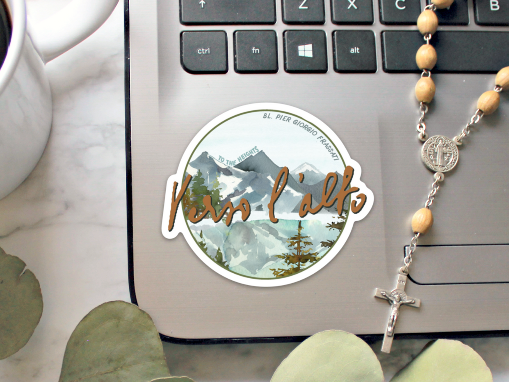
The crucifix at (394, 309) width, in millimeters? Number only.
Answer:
18
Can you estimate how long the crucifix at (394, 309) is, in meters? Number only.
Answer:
0.032
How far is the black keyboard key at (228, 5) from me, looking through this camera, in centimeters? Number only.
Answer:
27.3
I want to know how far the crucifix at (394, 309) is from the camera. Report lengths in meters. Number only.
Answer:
0.265
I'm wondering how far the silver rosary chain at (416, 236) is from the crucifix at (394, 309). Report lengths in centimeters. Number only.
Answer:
3.0
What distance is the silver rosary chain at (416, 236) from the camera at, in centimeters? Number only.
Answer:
26.9
